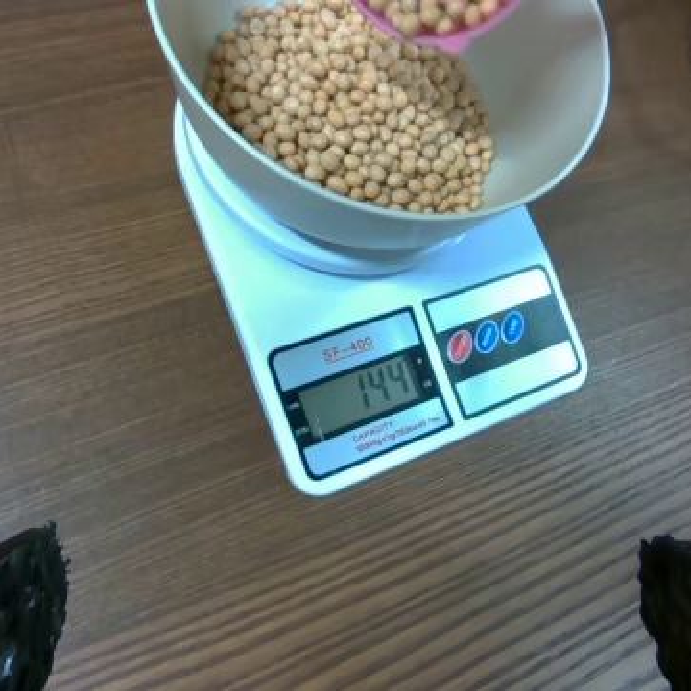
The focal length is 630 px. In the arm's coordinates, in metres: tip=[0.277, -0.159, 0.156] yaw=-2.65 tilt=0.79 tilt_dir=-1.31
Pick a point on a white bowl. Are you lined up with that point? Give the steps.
White bowl: at (540, 60)
Going straight down, the gripper lands at: (267, 552)
Error right in the image: about 0.095 m
Error up in the image: about 0.199 m
Image right, in the arm's axes = (cos(yaw), sin(yaw)) = (cos(-2.65), sin(-2.65)) = (-0.882, -0.472)
Image up, in the arm's axes = (-sin(yaw), cos(yaw)) = (0.472, -0.882)
Move = error right * image right + error up * image up = 0.095 * (-0.882, -0.472) + 0.199 * (0.472, -0.882) = (0.010, -0.220) m
New position = tip + move = (0.277, -0.159) + (0.010, -0.220) = (0.287, -0.379) m
Distance to move = sqrt(0.010^2 + (-0.220)^2) = 0.220 m
Lined up (within 0.02 m)? 0.220 >= 0.02, so no
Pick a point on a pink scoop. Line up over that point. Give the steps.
Pink scoop: at (453, 41)
Going straight down, the gripper lands at: (267, 552)
Error right in the image: about 0.045 m
Error up in the image: about 0.170 m
Image right, in the arm's axes = (cos(yaw), sin(yaw)) = (cos(-2.65), sin(-2.65)) = (-0.882, -0.472)
Image up, in the arm's axes = (-sin(yaw), cos(yaw)) = (0.472, -0.882)
Move = error right * image right + error up * image up = 0.045 * (-0.882, -0.472) + 0.170 * (0.472, -0.882) = (0.041, -0.171) m
New position = tip + move = (0.277, -0.159) + (0.041, -0.171) = (0.318, -0.330) m
Distance to move = sqrt(0.041^2 + (-0.171)^2) = 0.176 m
Lined up before moving (within 0.02 m)? 0.176 >= 0.02, so no
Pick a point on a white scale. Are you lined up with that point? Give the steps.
White scale: at (398, 361)
Going straight down, the gripper lands at: (267, 552)
Error right in the image: about 0.049 m
Error up in the image: about 0.079 m
Image right, in the arm's axes = (cos(yaw), sin(yaw)) = (cos(-2.65), sin(-2.65)) = (-0.882, -0.472)
Image up, in the arm's axes = (-sin(yaw), cos(yaw)) = (0.472, -0.882)
Move = error right * image right + error up * image up = 0.049 * (-0.882, -0.472) + 0.079 * (0.472, -0.882) = (-0.006, -0.093) m
New position = tip + move = (0.277, -0.159) + (-0.006, -0.093) = (0.271, -0.252) m
Distance to move = sqrt((-0.006)^2 + (-0.093)^2) = 0.093 m
Lined up (within 0.02 m)? 0.093 >= 0.02, so no
